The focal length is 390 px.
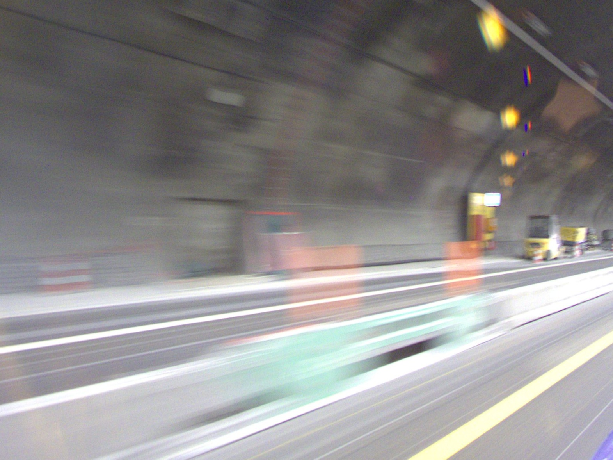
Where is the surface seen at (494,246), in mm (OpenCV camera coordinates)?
(9384, 803, 18960)

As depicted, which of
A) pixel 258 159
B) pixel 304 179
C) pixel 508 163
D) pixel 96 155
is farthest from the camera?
pixel 508 163

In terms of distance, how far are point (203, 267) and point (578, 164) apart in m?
24.7

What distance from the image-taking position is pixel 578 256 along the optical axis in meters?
20.1

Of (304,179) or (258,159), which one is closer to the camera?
(258,159)

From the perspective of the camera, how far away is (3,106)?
24.9ft

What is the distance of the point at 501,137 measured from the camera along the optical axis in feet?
56.2

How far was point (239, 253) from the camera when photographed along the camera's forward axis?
11.4 metres

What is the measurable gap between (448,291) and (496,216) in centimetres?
1396

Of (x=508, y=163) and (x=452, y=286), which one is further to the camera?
(x=508, y=163)

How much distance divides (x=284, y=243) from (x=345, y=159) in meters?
3.52

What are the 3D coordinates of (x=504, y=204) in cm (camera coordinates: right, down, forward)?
(1107, -137, 2118)

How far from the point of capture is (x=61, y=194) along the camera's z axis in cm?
852

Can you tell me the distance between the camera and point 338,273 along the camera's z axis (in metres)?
11.7

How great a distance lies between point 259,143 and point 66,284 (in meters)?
5.71

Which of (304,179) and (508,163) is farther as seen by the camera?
(508,163)

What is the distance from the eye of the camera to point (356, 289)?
9158 millimetres

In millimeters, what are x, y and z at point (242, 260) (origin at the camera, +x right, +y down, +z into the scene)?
(-1837, 856, 11303)

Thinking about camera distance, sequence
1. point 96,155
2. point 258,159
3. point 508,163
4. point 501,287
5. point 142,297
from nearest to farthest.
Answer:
point 142,297
point 96,155
point 501,287
point 258,159
point 508,163

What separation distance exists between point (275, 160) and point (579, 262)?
14058 mm

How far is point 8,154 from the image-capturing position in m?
7.88

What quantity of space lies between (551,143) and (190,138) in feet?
62.6

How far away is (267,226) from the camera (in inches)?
461
